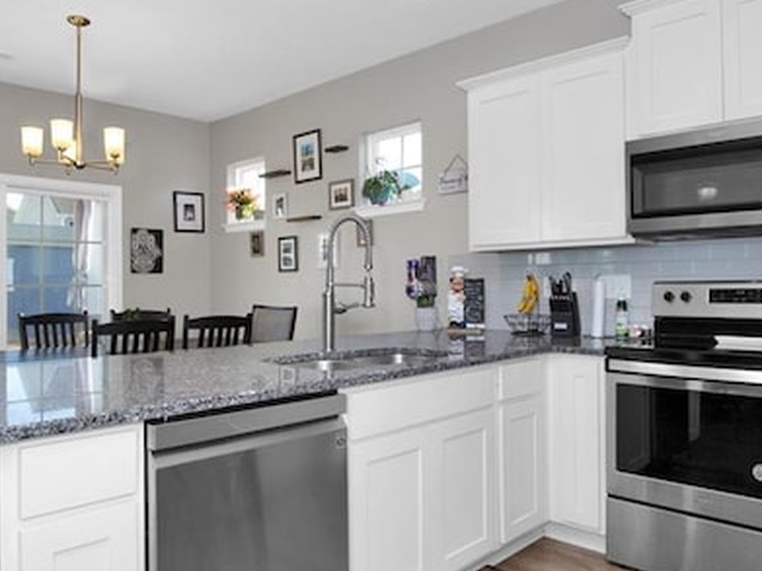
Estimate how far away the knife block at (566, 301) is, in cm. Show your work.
Edges: (563, 272), (568, 338)
Physical size ≈ 31.9 cm
Size in pixels = √((568 − 563)² + (338 − 272)²) = 66 px
Focal length ≈ 650 px
Distance = focal length × physical size ÷ size in pixels = 650 × 31.9 ÷ 66 = 314.2 cm
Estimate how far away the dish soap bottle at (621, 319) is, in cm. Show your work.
Edges: (622, 298), (621, 340)
Physical size ≈ 20.0 cm
Size in pixels = √((622 − 621)² + (340 − 298)²) = 42 px
Distance = focal length × physical size ÷ size in pixels = 650 × 20.0 ÷ 42 = 309.5 cm
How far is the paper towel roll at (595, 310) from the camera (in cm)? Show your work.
Edges: (599, 276), (595, 338)
Physical size ≈ 30.1 cm
Size in pixels = √((599 − 595)² + (338 − 276)²) = 62 px
Distance = focal length × physical size ÷ size in pixels = 650 × 30.1 ÷ 62 = 315.6 cm
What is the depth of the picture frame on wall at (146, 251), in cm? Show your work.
Edges: (146, 227), (146, 274)
Physical size ≈ 40.4 cm
Size in pixels = 274 − 227 = 47 px
Distance = focal length × physical size ÷ size in pixels = 650 × 40.4 ÷ 47 = 558.7 cm
